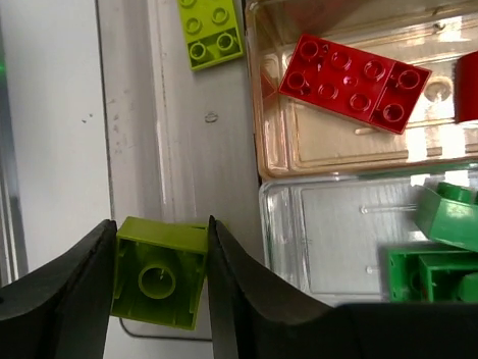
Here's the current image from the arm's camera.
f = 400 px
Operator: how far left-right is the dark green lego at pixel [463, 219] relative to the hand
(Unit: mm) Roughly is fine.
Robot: 123 mm right.
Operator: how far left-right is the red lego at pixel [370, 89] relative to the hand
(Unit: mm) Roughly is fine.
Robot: 97 mm right.
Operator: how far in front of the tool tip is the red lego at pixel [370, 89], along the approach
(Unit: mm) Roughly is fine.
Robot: 75 mm.
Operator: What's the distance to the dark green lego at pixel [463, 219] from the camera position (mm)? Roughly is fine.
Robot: 162 mm.
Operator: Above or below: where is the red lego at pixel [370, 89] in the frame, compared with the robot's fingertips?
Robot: Above.
